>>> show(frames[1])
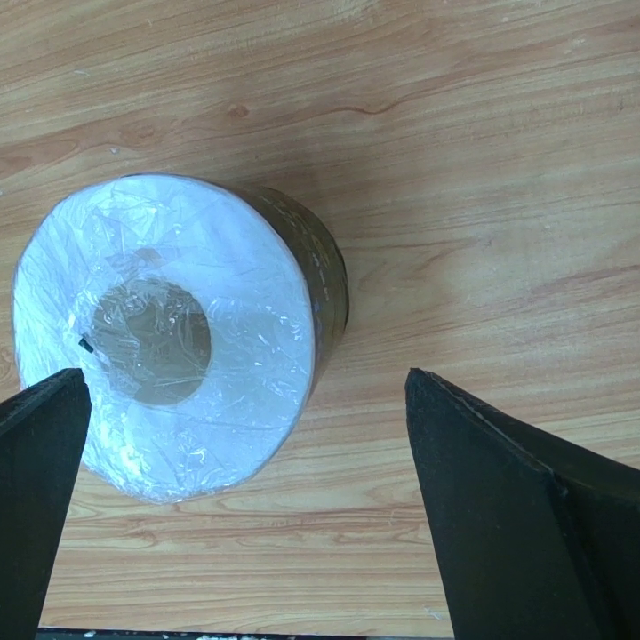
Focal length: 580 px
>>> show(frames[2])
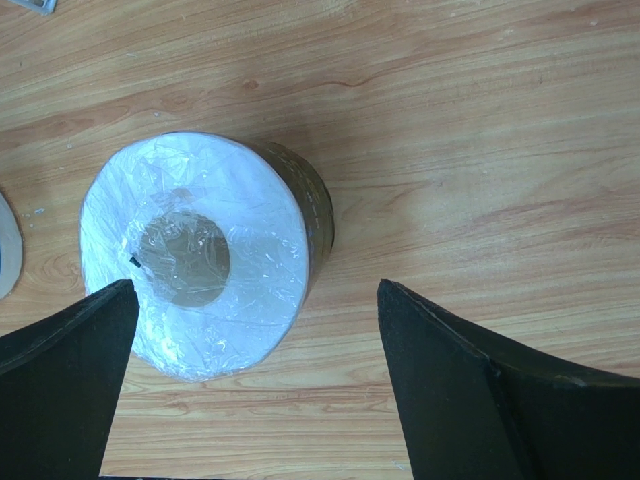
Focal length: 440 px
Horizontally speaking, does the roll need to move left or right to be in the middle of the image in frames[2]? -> right
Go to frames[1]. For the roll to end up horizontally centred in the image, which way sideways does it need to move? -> right
